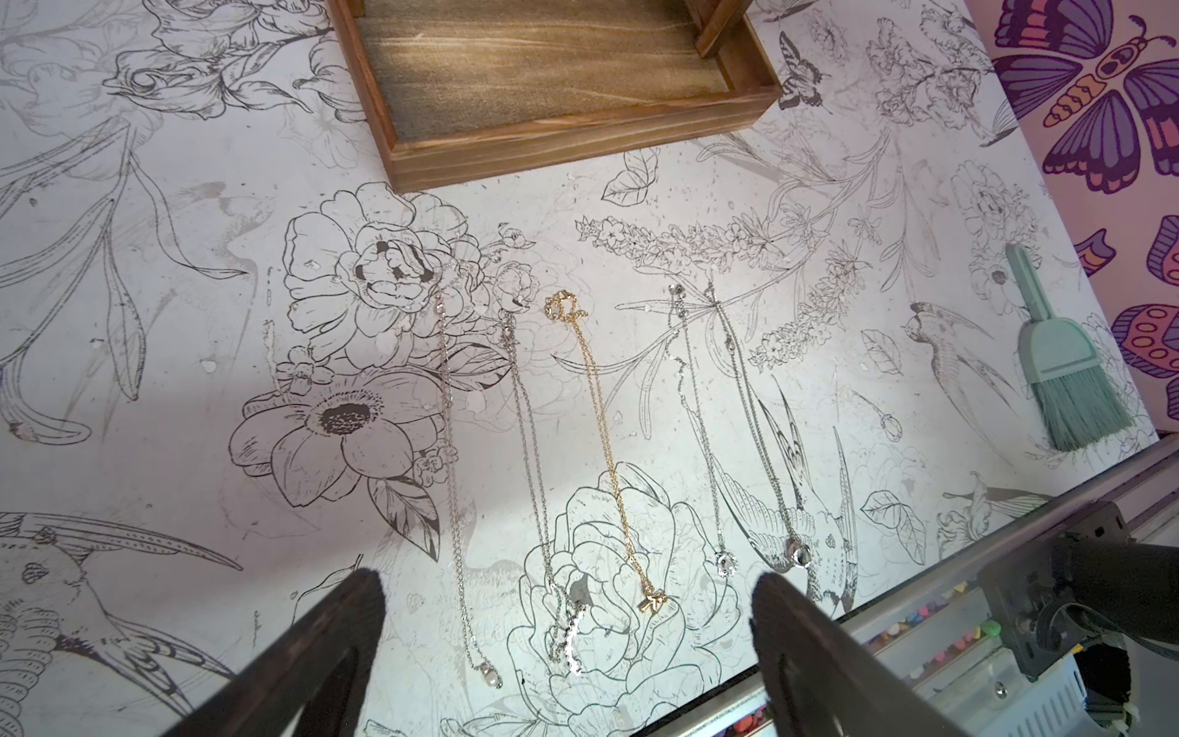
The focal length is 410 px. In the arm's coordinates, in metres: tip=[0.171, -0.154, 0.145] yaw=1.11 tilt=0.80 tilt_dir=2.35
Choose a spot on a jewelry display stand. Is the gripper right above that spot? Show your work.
Jewelry display stand: at (573, 147)
Where the gripper would land: (487, 533)
Offset right in the picture ≈ 0.038 m
Offset up in the picture ≈ 0.218 m
Picture right, in the arm's axes = (cos(yaw), sin(yaw)) = (cos(1.11), sin(1.11)) = (0.445, 0.896)
Picture up, in the arm's axes = (-sin(yaw), cos(yaw)) = (-0.896, 0.445)
Move = offset right × picture right + offset up × picture up = 0.038 × (0.445, 0.896) + 0.218 × (-0.896, 0.445) = (-0.178, 0.131) m
New position = tip + move = (0.171, -0.154) + (-0.178, 0.131) = (-0.007, -0.023) m
Distance to move = √((-0.178)² + 0.131²) = 0.221 m
Lined up (within 0.02 m)? 0.221 ≥ 0.02, so no
